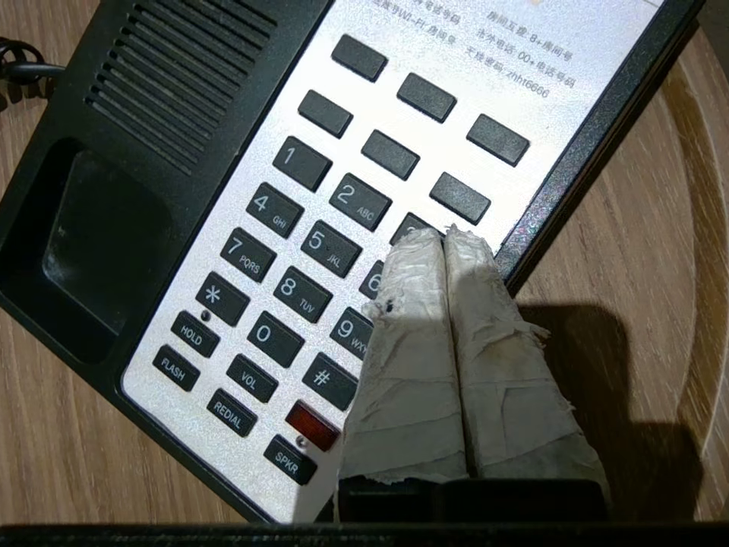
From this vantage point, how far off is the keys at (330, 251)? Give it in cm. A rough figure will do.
13 centimeters.
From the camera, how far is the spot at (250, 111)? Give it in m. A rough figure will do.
Estimated at 0.14 meters.
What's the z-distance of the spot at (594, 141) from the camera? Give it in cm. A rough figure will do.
Somewhere near 11 centimeters.
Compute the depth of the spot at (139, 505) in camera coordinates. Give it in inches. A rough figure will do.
Depth: 7 inches.
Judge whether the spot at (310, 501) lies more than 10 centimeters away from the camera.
yes
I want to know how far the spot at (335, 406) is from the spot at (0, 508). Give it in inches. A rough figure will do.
Around 6 inches, point to point.
